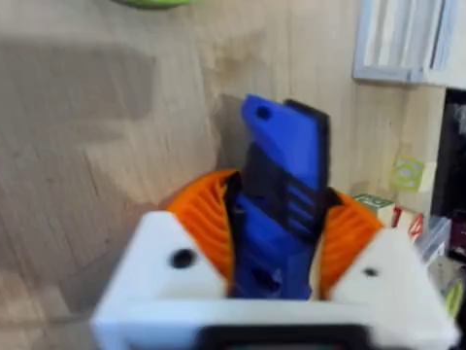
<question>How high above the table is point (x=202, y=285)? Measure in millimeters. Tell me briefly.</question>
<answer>Its height is 83mm.</answer>
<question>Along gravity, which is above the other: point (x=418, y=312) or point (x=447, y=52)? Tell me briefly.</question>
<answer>It's point (x=418, y=312).</answer>
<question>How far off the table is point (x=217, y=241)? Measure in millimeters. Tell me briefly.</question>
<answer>Its height is 64mm.</answer>
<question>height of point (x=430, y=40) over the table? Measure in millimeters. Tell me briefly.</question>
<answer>Its height is 44mm.</answer>
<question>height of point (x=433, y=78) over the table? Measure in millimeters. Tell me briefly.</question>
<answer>It's 54mm up.</answer>
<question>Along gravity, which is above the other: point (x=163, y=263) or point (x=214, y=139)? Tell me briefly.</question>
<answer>It's point (x=163, y=263).</answer>
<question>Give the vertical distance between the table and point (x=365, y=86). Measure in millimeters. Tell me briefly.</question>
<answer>It's 0mm up.</answer>
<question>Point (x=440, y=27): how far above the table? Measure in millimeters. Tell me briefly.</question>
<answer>It's 47mm up.</answer>
